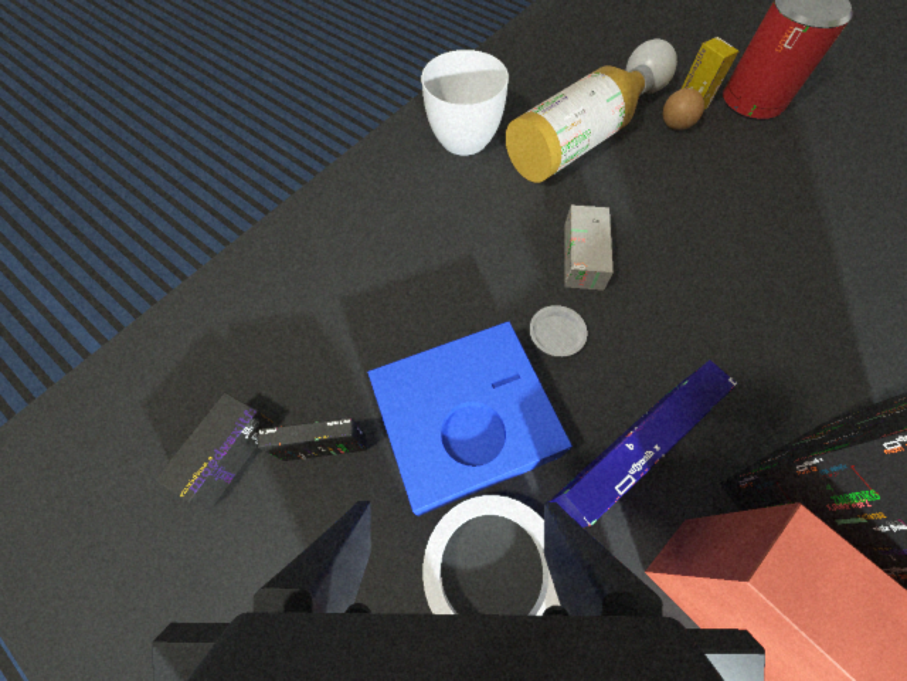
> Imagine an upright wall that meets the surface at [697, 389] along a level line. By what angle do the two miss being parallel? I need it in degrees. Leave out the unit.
90
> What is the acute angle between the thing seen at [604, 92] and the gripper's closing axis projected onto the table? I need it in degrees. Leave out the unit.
40
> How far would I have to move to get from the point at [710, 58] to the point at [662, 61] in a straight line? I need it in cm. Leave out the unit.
5
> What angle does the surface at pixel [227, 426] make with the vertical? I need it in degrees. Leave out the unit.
90
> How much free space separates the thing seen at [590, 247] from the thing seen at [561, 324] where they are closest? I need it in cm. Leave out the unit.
3
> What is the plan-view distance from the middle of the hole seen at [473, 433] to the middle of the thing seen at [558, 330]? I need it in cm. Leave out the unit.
13
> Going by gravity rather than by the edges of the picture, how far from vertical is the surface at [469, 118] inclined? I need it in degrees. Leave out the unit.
2
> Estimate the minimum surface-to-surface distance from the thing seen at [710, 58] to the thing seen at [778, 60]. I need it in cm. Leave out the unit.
2
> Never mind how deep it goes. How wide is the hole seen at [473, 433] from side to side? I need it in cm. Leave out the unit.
5
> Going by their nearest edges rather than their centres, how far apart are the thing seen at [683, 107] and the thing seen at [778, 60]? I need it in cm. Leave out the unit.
5
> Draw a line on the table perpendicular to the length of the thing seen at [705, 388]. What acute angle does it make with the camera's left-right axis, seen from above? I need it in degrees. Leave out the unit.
54
